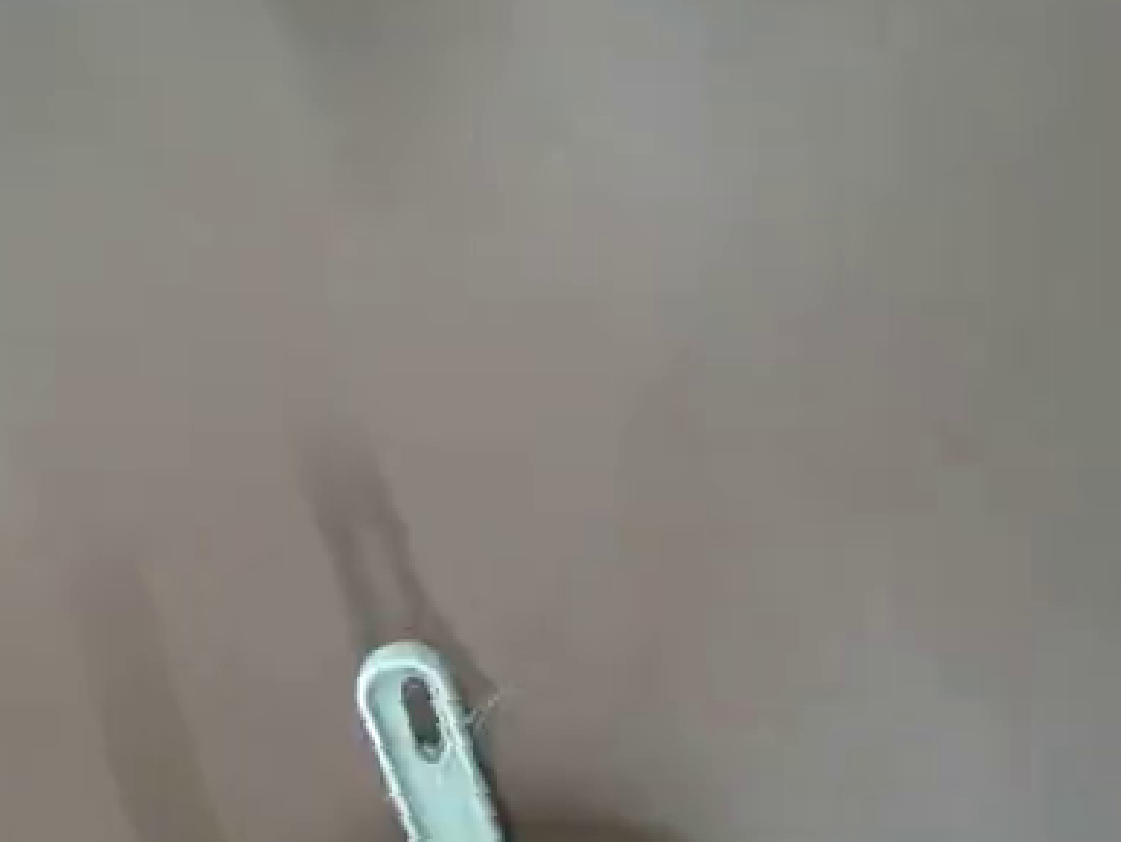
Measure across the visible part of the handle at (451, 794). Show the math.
Actual size ~ 3.4 cm
Edges: (399, 813), (484, 783)
Apparent size = sqrt((484 - 399)**2 + (813 - 783)**2) = 90 px
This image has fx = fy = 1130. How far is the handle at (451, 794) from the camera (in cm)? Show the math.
Depth = focal length * actual size / apparent size = 1130 * 3.4 / 90 = 42.7 cm
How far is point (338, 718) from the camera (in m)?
0.46
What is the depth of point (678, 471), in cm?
43.2
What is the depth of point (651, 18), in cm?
40.9
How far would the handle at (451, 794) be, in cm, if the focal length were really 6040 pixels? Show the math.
Depth = focal length * actual size / apparent size = 6040 * 3.4 / 90 = 228.2 cm
